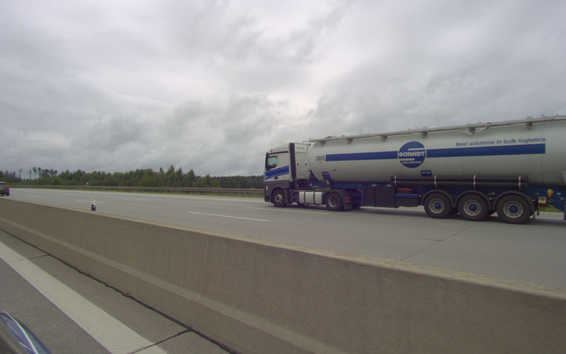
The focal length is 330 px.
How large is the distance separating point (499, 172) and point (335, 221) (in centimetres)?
633

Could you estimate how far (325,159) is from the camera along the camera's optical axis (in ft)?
59.7

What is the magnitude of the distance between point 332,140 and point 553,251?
41.5 feet

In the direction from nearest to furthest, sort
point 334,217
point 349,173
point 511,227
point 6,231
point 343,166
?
1. point 6,231
2. point 511,227
3. point 334,217
4. point 349,173
5. point 343,166

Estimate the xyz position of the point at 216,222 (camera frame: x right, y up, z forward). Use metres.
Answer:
(-2.71, -1.80, 13.54)

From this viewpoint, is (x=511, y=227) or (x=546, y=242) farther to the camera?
(x=511, y=227)

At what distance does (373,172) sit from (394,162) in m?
1.17

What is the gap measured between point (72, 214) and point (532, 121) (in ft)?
71.3

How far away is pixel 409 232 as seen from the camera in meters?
10.2

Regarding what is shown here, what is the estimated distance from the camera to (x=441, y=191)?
13.8 meters

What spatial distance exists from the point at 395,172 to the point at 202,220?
877 centimetres

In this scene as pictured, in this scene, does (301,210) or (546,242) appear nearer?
(546,242)

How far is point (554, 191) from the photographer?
1128 centimetres

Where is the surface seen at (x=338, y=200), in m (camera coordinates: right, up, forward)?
(2.79, -1.15, 16.72)

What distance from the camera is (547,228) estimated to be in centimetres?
1047

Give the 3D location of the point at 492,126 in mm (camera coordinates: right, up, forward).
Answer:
(8015, 1871, 12466)

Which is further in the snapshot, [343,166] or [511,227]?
[343,166]

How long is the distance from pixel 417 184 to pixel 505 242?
596cm

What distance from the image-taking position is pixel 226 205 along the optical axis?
2205 centimetres

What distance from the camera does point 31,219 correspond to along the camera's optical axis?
27.5 feet

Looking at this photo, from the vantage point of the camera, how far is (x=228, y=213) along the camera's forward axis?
1723 cm

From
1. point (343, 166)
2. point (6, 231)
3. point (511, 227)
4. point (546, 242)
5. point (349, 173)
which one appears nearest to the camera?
point (546, 242)

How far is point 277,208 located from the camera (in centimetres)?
1937
